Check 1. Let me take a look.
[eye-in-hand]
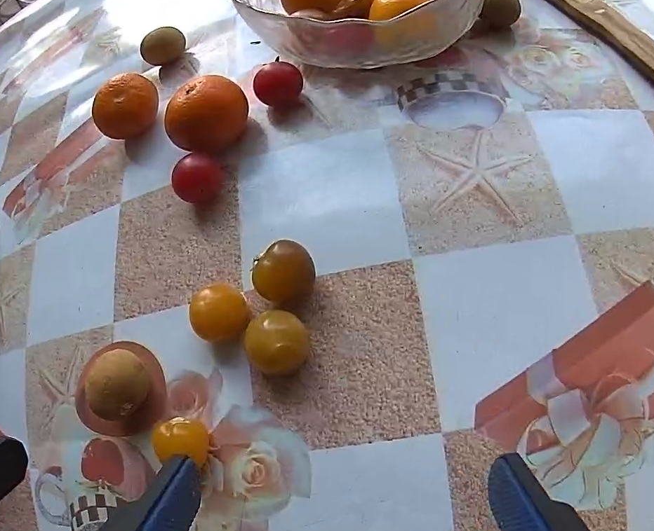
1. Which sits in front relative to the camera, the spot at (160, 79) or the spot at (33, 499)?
The spot at (33, 499).
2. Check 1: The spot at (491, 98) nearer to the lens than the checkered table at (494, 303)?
Nope.
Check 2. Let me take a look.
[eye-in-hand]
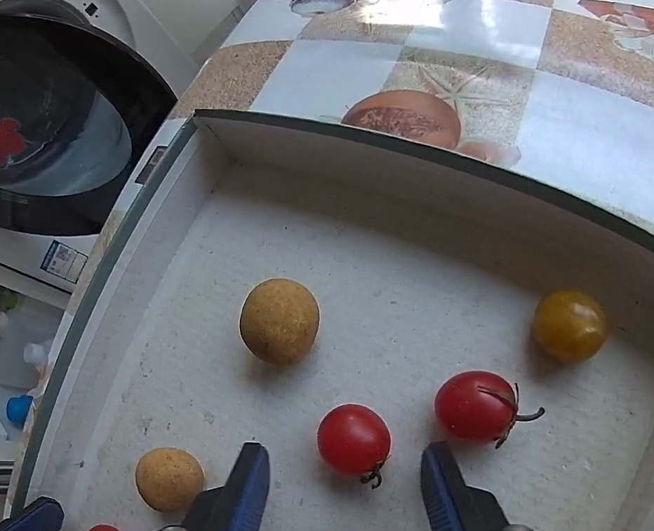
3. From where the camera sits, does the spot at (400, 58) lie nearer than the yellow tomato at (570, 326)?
Nope.
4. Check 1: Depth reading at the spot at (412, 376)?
143 millimetres.
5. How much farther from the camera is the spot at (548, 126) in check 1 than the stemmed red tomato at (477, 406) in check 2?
62 millimetres.
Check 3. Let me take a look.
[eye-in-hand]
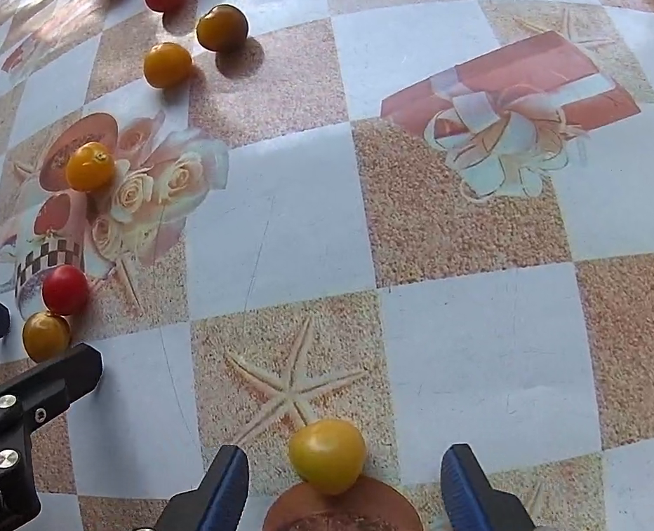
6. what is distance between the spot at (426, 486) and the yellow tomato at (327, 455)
34 millimetres.
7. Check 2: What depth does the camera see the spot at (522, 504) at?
107 millimetres.
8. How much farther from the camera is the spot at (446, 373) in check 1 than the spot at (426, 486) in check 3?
25 millimetres.
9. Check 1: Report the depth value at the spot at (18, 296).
200 millimetres.
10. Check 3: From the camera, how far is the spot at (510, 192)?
135 millimetres.
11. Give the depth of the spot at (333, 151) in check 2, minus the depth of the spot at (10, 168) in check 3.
-44 millimetres.
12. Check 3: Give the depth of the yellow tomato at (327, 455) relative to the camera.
108 millimetres.
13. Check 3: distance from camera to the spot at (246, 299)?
143 millimetres.
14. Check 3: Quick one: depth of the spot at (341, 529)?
116 millimetres.
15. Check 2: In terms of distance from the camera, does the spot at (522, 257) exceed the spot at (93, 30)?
Nope.
